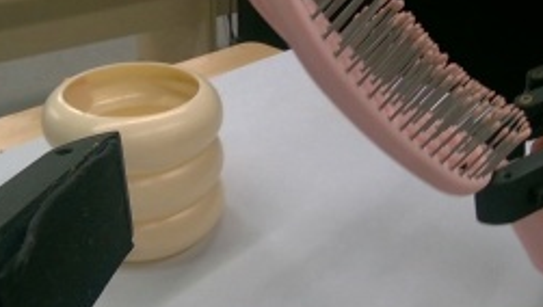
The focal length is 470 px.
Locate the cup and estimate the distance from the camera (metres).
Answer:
(143, 163), 0.262 metres

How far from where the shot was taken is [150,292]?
11.20 inches

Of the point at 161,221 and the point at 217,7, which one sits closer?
the point at 161,221

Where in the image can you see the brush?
(371, 44)

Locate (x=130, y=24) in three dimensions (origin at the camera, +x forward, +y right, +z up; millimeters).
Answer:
(1717, -501, 464)

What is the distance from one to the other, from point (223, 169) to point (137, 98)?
101 millimetres

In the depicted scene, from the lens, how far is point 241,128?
0.452m

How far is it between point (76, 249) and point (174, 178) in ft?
0.664

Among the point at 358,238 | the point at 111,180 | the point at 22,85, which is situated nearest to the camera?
the point at 111,180

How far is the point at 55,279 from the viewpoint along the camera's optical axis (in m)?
0.073

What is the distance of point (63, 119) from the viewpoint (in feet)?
0.853

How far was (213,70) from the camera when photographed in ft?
2.001

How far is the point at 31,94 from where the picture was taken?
1719mm

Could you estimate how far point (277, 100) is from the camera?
0.501 m

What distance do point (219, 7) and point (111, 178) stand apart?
1957 millimetres

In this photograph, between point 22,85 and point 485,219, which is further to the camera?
point 22,85

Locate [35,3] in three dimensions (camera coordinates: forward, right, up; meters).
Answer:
(1.475, -0.716, 0.460)

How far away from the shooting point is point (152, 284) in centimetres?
29.0

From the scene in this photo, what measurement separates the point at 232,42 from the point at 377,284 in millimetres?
1854
